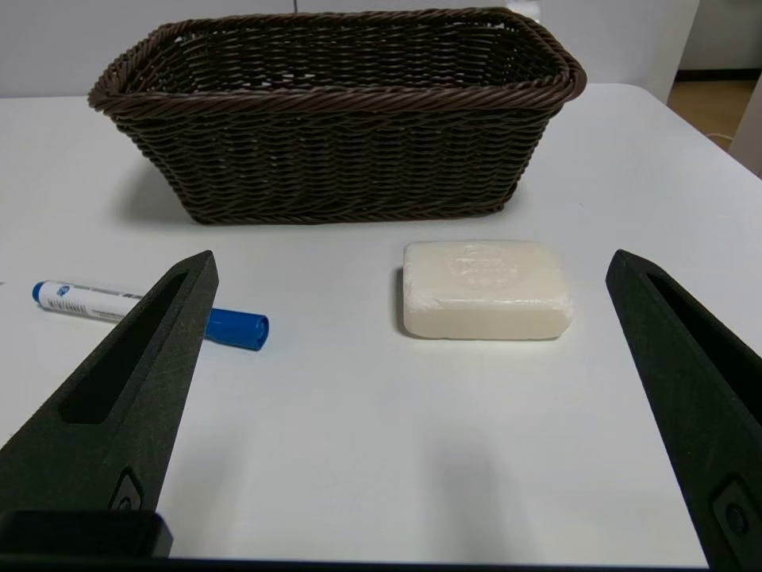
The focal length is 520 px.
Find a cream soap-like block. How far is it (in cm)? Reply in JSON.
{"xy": [486, 290], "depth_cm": 26.6}
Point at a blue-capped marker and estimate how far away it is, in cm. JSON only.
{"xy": [103, 303], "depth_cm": 29.0}
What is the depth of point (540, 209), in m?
0.384
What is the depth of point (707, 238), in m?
0.350
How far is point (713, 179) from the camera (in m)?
0.419
